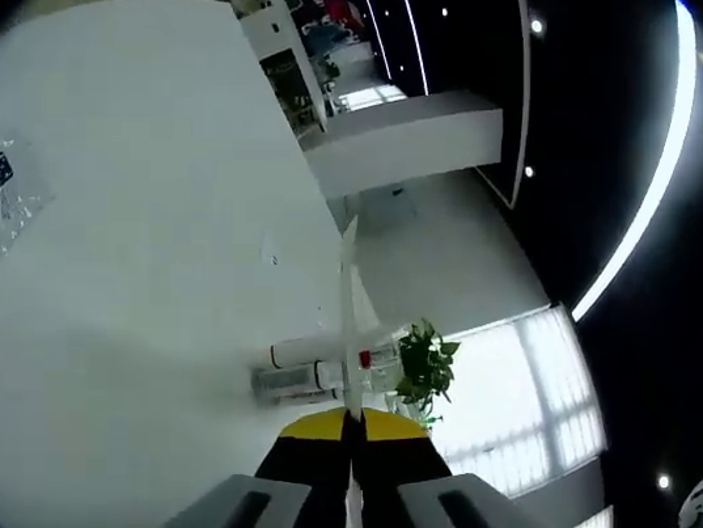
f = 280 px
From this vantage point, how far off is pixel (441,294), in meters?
2.715 m
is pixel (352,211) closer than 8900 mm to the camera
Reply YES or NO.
YES
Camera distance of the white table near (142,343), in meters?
0.148 m
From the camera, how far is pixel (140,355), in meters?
0.143 m
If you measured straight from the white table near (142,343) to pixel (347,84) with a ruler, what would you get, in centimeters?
618.7 cm
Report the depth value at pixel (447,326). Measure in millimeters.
2514 mm
